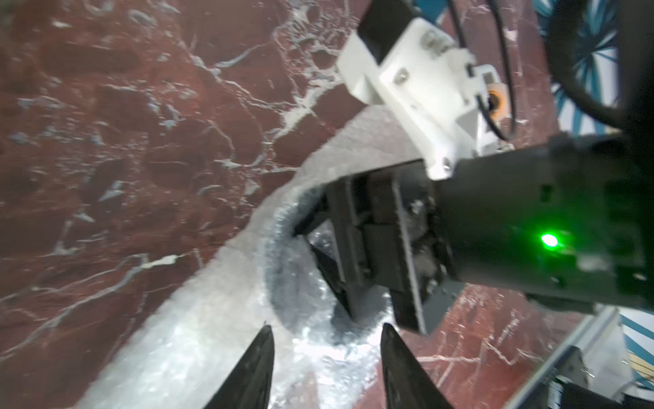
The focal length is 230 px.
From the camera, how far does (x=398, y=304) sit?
0.314 feet

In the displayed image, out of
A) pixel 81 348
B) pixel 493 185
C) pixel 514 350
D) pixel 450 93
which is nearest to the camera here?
pixel 493 185

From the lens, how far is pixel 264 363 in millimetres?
78

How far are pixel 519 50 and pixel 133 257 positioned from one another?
0.63m

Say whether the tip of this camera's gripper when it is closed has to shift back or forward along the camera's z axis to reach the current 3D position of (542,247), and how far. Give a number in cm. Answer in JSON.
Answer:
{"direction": "back", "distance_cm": 1.9}

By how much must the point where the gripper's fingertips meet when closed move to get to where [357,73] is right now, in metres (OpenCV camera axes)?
(0.016, -0.113, 0.022)

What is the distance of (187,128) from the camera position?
0.599ft

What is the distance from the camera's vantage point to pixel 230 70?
0.20 meters

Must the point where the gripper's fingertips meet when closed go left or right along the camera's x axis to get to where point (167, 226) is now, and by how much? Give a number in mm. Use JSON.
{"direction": "left", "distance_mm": 118}

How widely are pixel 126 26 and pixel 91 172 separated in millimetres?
107

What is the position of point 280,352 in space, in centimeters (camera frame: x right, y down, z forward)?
(-3.5, 10.9, 17.8)

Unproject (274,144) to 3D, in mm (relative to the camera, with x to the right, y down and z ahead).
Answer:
(-47, -51, 211)

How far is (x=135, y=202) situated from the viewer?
16.4 centimetres

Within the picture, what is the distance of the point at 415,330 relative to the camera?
0.09 metres

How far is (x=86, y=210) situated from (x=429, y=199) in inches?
8.37

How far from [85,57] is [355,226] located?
0.714 feet

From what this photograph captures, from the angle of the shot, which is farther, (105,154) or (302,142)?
(302,142)

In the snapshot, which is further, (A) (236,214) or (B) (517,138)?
(B) (517,138)

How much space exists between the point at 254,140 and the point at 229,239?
8.4 centimetres

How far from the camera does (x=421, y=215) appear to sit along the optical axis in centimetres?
9.5

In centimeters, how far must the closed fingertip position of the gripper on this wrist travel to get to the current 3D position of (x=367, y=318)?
2.7

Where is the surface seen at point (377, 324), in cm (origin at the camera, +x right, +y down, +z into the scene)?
(2.8, 6.1, 12.2)

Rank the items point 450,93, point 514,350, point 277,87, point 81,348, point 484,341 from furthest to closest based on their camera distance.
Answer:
point 514,350
point 484,341
point 277,87
point 81,348
point 450,93

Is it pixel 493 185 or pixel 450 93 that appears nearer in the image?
pixel 493 185

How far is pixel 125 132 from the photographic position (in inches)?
6.51

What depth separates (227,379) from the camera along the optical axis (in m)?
0.07

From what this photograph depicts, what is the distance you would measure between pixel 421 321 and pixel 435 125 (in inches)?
3.23
